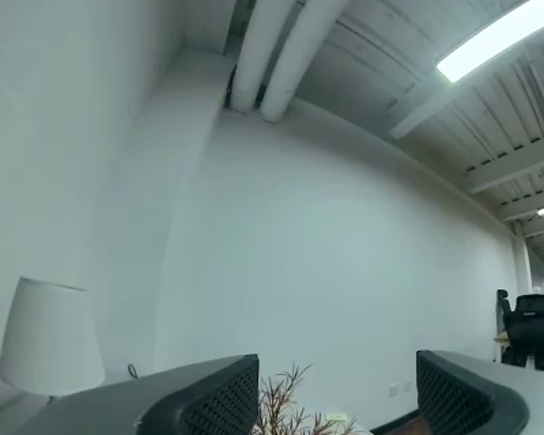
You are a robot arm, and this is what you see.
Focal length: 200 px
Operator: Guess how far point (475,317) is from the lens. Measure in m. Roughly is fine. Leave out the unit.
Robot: 1.45
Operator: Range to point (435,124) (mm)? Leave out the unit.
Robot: 1604
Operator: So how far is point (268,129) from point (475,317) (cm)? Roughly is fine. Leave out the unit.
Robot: 296
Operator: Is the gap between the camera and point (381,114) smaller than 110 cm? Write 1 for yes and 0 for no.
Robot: 0
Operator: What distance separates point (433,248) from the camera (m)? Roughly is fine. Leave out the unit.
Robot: 1.54
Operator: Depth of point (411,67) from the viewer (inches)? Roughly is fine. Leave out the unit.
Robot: 49
